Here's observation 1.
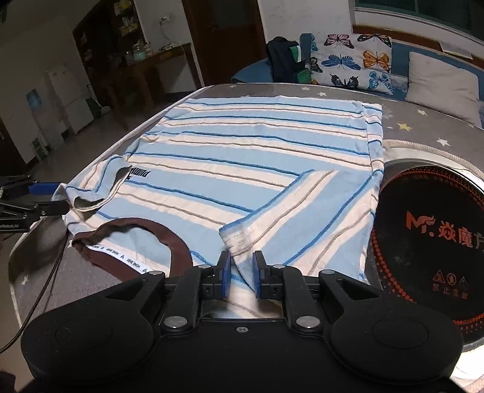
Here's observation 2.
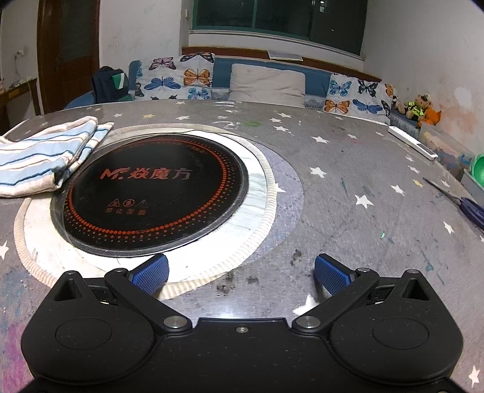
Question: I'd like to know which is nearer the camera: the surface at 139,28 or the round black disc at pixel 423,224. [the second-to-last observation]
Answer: the round black disc at pixel 423,224

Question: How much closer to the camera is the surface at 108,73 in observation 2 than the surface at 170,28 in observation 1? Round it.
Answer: 0.9 m

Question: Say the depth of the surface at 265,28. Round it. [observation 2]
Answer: 1.8 m

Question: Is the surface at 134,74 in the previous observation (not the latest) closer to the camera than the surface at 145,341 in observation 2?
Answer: nope

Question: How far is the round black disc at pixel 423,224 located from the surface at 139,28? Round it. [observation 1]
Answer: 3.4 m

